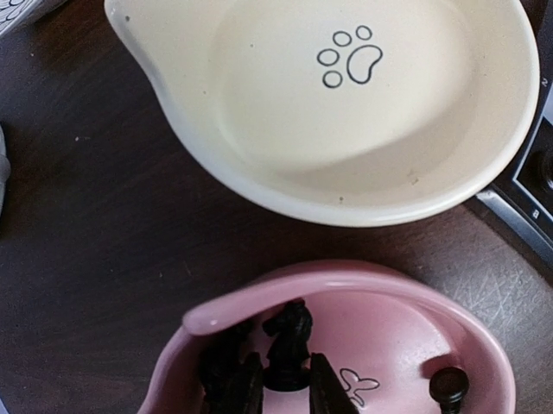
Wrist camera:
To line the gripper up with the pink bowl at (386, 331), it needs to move 0.036m right.
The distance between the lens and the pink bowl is 0.096m.
